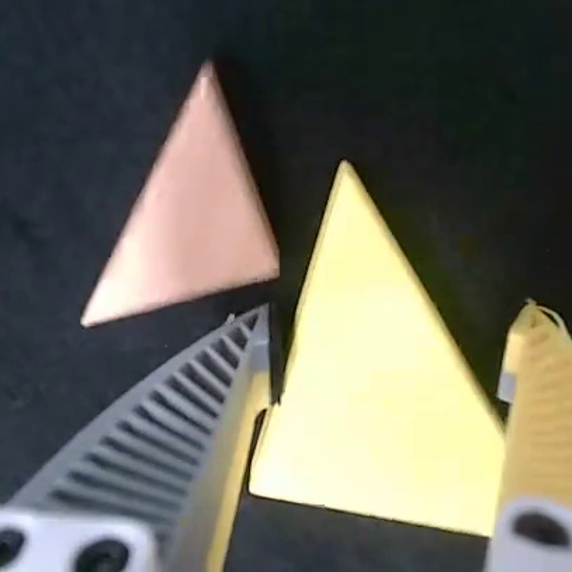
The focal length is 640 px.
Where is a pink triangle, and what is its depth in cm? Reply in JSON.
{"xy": [194, 241], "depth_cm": 9.9}
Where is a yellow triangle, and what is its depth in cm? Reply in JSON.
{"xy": [385, 430], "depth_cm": 11.7}
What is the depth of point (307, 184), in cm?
10.0
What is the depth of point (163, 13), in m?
0.088
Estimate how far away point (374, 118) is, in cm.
9.6
